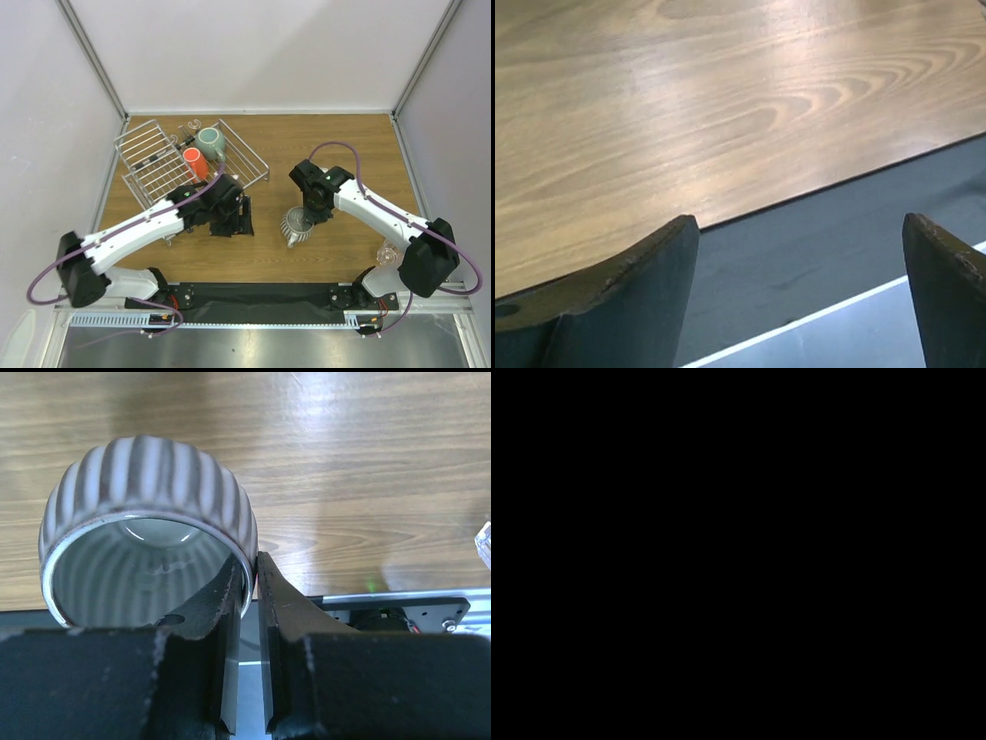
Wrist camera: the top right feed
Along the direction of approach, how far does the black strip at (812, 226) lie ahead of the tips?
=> about 0.106m
